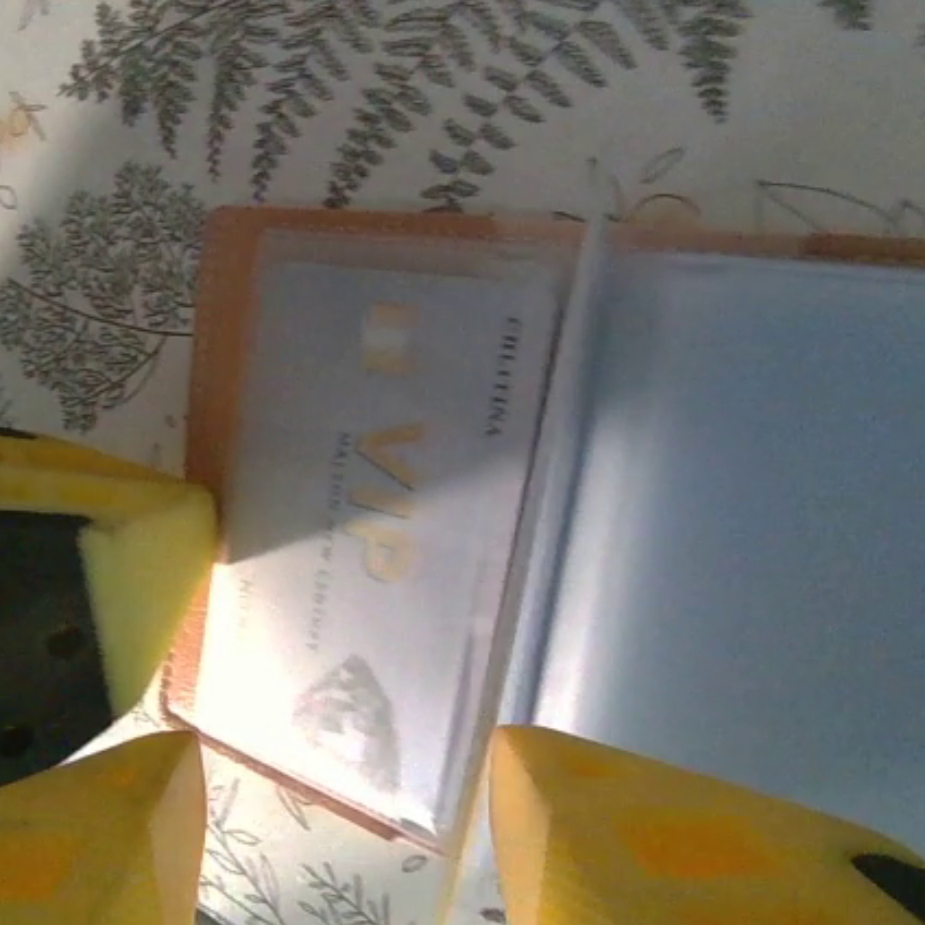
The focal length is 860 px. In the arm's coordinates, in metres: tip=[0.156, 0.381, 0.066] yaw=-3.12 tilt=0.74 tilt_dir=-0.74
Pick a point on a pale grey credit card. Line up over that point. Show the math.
Pale grey credit card: pixel (398, 382)
Where the gripper would land: (499, 693)
Error right in the picture ~ -0.015 m
Error up in the picture ~ 0.048 m
Picture right, in the arm's axes = (cos(yaw), sin(yaw)) = (cos(-3.12), sin(-3.12)) = (-1.000, -0.022)
Picture up, in the arm's axes = (-sin(yaw), cos(yaw)) = (0.022, -1.000)
Move = error right * picture right + error up * picture up = -0.015 * (-1.000, -0.022) + 0.048 * (0.022, -1.000) = (0.016, -0.048) m
New position = tip + move = (0.156, 0.381) + (0.016, -0.048) = (0.172, 0.333) m
Length of the move = sqrt(0.016**2 + (-0.048)**2) = 0.051 m
Lined up before moving (within 0.02 m)? 0.051 >= 0.02, so no
